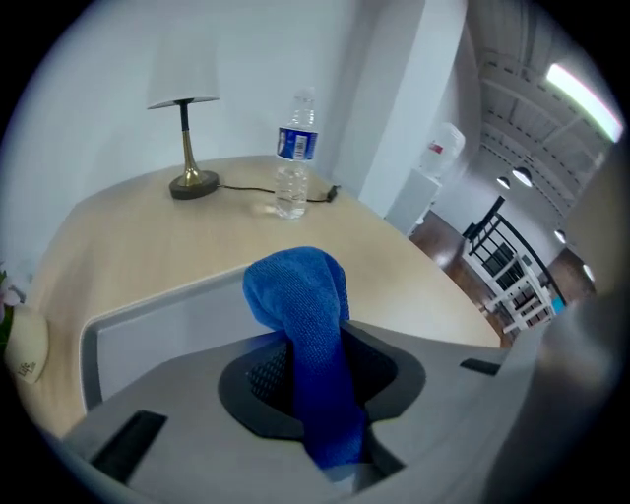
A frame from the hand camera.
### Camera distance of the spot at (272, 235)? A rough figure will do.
25 cm

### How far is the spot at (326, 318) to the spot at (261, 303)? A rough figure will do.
5 cm

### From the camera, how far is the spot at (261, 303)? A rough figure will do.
11 cm

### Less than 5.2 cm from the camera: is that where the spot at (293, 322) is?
Nope

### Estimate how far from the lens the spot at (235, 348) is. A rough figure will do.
6 cm

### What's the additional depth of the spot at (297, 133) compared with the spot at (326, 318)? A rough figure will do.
9 cm

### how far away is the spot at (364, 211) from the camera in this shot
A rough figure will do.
39 cm

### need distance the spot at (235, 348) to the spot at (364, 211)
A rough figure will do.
41 cm

